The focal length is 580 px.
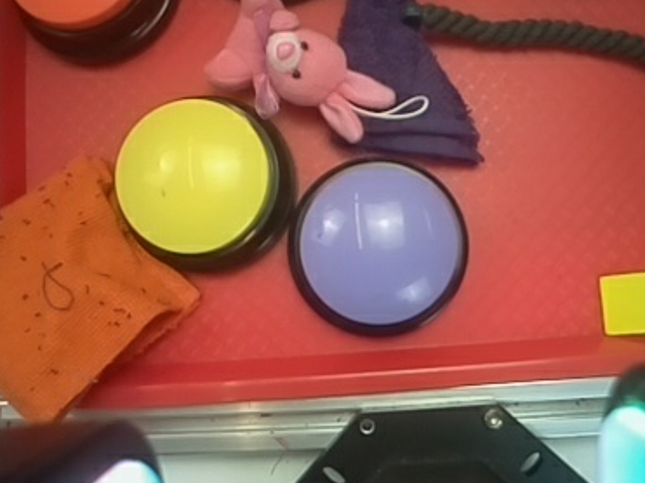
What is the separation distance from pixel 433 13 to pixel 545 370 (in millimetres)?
181

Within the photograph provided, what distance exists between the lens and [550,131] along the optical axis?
0.281m

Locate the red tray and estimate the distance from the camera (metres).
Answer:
[553, 299], 0.276 metres

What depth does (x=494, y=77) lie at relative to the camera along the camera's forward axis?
0.937 feet

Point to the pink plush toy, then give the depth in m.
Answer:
(292, 65), 0.259 m

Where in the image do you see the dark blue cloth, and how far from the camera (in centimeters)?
[404, 65], 27.3 centimeters

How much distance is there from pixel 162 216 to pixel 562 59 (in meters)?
0.212

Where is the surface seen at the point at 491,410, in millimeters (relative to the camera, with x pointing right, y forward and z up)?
(77, 257, -79)

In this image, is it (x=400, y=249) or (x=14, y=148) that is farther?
(x=14, y=148)

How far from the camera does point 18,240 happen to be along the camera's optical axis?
279 mm

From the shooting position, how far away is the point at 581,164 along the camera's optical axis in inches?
10.98

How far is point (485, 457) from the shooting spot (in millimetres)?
252

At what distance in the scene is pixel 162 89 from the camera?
301mm

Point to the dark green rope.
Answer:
[621, 52]

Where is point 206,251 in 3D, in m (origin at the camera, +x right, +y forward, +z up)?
(-0.053, 0.267, -0.004)

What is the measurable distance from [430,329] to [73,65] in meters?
0.227

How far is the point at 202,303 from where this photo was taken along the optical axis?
29.1 centimetres

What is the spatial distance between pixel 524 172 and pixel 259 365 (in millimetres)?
163

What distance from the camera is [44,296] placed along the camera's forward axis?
0.898 ft
